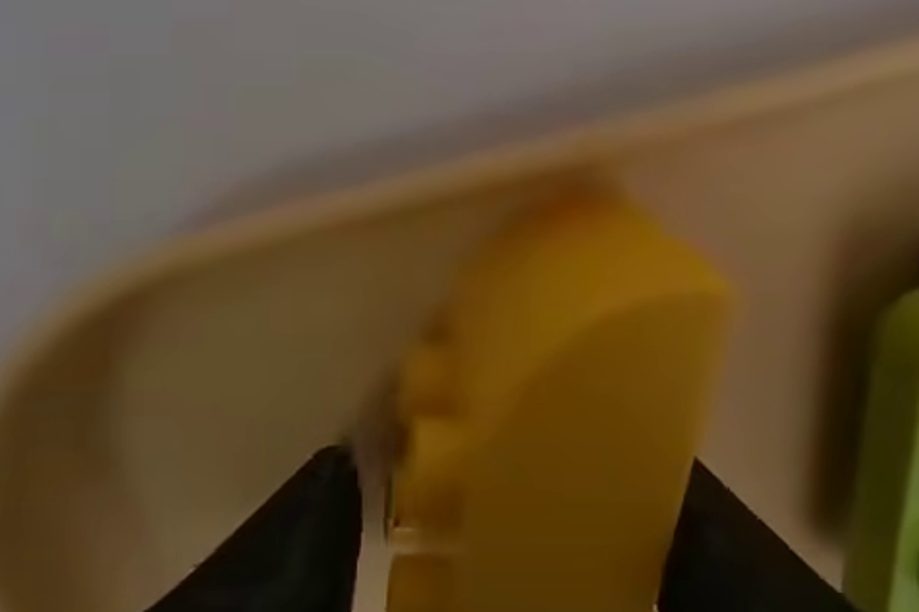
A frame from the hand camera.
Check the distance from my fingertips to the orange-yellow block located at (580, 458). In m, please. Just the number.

0.029

